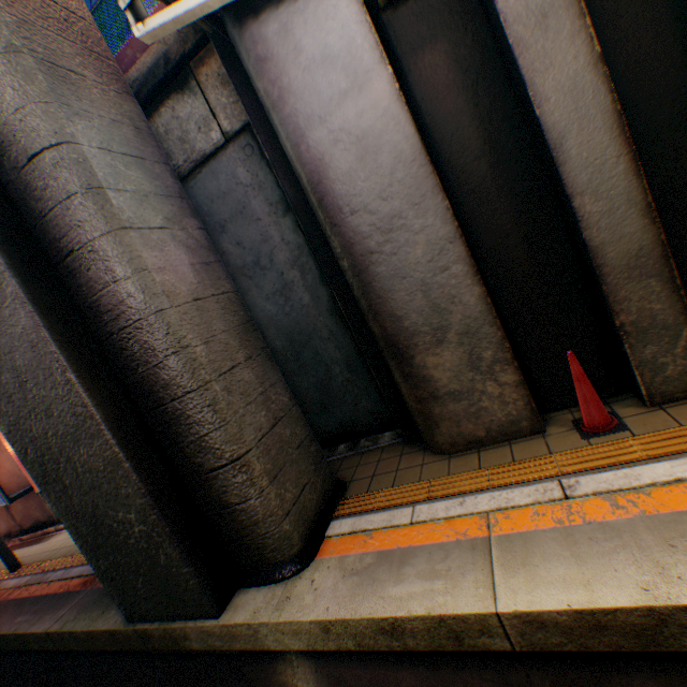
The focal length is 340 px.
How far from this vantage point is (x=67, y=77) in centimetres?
319

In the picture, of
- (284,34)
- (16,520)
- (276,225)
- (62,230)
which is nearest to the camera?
(62,230)

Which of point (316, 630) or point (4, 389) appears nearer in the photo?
point (316, 630)

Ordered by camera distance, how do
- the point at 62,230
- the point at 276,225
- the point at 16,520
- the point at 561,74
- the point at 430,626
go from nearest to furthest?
the point at 430,626 → the point at 561,74 → the point at 62,230 → the point at 276,225 → the point at 16,520

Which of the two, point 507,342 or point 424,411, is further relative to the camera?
point 424,411

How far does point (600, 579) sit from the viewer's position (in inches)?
84.7

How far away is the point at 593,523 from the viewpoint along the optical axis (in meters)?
2.51

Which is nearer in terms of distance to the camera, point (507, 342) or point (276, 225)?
point (507, 342)

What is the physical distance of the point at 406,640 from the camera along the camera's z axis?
2.60 meters

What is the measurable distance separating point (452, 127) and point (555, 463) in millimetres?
3441

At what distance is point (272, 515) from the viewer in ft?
11.3

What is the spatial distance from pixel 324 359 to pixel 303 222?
2005mm

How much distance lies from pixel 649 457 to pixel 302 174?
420cm

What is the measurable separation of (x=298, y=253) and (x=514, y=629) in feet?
14.8

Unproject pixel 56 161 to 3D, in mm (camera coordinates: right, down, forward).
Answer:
(-2469, -1564, 2953)

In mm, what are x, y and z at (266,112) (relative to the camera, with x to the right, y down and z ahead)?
(-858, -2586, 3840)

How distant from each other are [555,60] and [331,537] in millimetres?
4898

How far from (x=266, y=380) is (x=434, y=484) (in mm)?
2208

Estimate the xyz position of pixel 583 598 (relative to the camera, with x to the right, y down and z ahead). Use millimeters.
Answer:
(1465, 1557, 2098)

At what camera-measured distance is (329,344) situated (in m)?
5.19

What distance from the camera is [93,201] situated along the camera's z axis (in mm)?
3025

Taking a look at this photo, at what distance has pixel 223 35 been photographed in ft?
12.6

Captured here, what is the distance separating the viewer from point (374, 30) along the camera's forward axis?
3152 mm
